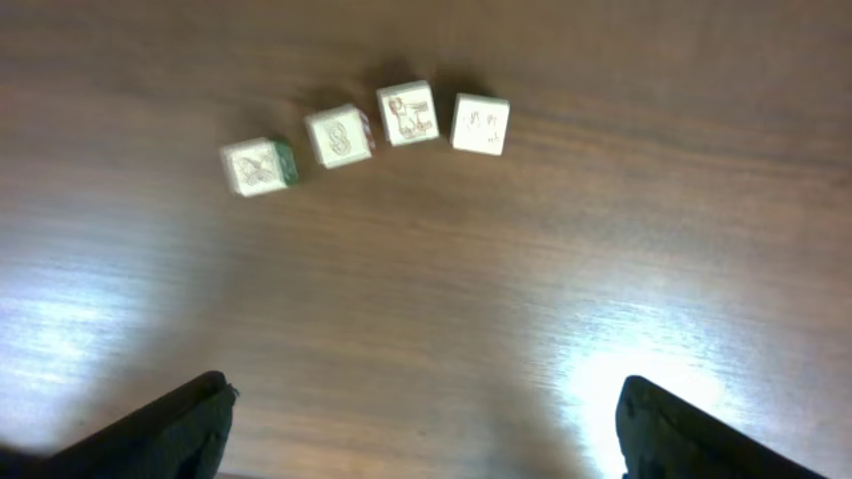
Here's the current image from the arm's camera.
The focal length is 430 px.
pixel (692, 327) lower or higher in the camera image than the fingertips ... higher
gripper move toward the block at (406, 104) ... left: 1.1 cm, up: 3.6 cm, forward: 19.8 cm
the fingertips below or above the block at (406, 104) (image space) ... below
